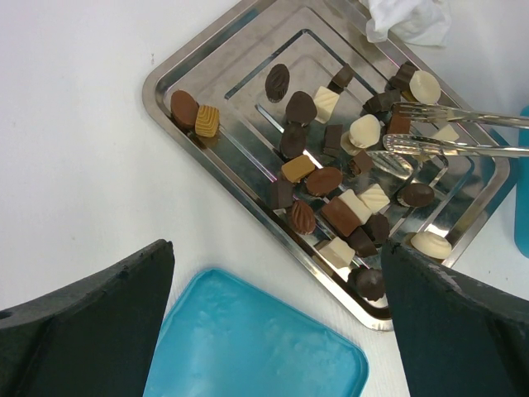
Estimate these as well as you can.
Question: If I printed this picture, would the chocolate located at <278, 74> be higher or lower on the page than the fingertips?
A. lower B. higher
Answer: B

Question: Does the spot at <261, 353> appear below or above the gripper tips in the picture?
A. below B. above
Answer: A

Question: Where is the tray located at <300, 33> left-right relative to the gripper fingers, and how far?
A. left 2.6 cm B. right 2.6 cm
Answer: B

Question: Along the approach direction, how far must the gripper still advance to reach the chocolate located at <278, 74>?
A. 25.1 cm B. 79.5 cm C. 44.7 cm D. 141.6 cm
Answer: A

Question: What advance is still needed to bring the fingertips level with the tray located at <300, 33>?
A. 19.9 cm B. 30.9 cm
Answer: B

